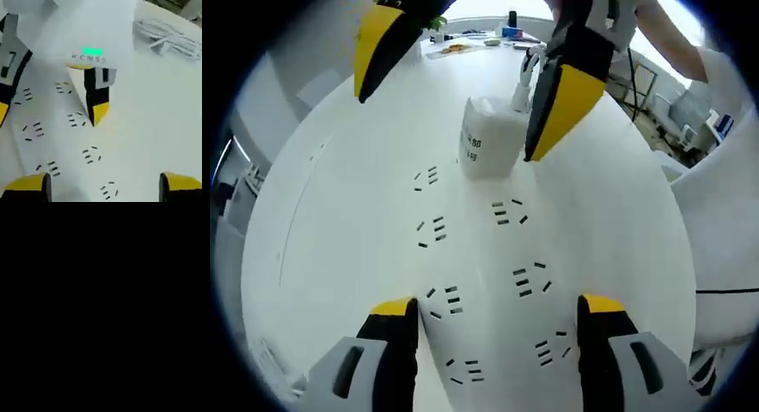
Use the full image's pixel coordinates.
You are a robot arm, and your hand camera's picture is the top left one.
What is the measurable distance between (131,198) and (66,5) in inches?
8.86

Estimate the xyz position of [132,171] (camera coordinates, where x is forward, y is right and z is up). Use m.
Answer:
(0.224, 0.043, -0.097)

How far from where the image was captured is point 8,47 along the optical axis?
0.421 feet

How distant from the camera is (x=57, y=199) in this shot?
170 millimetres

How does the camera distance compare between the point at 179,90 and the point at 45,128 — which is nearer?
the point at 45,128

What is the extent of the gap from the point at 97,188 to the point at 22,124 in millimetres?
120

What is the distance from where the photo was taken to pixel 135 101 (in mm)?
290

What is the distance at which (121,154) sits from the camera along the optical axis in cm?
23.2

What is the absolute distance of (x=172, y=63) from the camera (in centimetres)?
40.5

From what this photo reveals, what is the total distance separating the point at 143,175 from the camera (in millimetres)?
227

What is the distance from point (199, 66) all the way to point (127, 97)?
0.328m

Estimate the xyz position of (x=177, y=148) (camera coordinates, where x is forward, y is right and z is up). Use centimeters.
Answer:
(27.6, 13.2, -8.2)

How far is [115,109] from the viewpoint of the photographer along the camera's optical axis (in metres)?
0.265

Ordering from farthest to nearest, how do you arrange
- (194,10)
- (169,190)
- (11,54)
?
(194,10) → (11,54) → (169,190)

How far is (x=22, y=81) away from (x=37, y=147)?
0.091 meters

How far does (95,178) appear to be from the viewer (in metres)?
0.201

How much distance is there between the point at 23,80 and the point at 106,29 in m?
0.182

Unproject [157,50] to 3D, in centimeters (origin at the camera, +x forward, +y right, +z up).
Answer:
(39.6, 13.6, 12.2)

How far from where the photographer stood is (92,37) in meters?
0.077

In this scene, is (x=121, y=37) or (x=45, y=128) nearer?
(x=121, y=37)

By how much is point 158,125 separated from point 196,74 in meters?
0.254

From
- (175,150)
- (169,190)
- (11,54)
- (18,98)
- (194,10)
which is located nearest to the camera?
(169,190)

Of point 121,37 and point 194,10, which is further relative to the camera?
point 194,10
